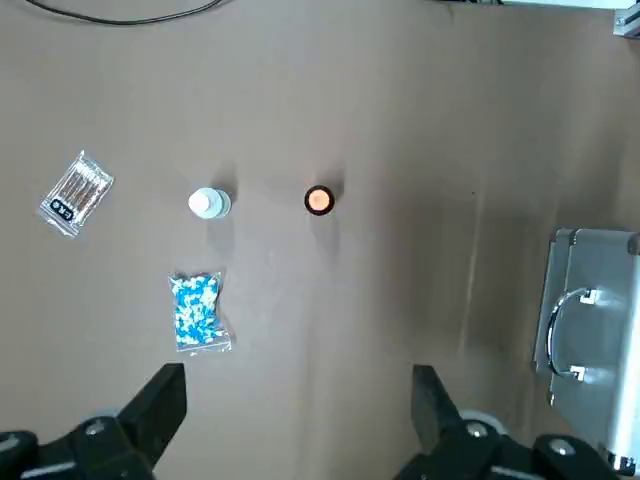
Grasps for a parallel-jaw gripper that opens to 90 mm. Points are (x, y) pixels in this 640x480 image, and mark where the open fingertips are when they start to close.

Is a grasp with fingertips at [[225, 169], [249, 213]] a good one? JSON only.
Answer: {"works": false, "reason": "misses"}

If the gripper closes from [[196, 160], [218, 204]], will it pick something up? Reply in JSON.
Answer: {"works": false, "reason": "slips"}

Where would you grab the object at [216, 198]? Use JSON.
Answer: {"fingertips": [[207, 223], [209, 181]]}

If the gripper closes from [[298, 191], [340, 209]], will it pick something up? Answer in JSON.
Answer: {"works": true}

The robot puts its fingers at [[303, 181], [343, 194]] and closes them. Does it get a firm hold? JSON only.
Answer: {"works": false, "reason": "slips"}

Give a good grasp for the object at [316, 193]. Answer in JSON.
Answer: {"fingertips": [[316, 173], [322, 227]]}

